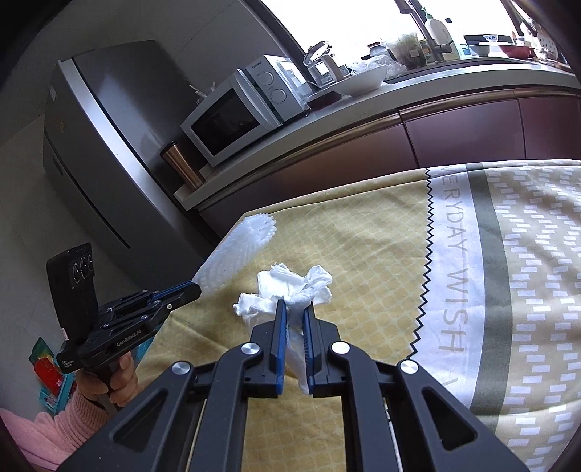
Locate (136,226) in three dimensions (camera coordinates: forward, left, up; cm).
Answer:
(77.7, 66.0, 10.9)

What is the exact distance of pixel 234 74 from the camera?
506mm

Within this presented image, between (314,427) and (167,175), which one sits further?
(167,175)

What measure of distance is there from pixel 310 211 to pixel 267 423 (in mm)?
270

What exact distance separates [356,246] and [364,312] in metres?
0.08

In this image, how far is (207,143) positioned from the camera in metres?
0.76

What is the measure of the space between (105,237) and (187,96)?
90.2cm

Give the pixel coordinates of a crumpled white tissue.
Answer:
(287, 291)

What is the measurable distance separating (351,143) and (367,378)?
1.655 feet

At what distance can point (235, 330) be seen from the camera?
23.2cm

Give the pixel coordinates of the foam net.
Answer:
[240,250]

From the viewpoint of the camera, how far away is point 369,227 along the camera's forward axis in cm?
23.3

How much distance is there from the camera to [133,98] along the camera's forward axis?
0.57 m

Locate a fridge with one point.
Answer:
[109,146]

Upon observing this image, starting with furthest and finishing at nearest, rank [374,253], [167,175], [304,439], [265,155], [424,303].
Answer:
[167,175] > [265,155] > [374,253] > [424,303] > [304,439]

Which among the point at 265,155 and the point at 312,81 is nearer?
the point at 265,155

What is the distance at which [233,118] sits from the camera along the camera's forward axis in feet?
2.14

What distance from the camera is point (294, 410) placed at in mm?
135

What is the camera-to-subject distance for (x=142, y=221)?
2.427 feet

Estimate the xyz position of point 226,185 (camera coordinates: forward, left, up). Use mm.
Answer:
(646, 203, 203)
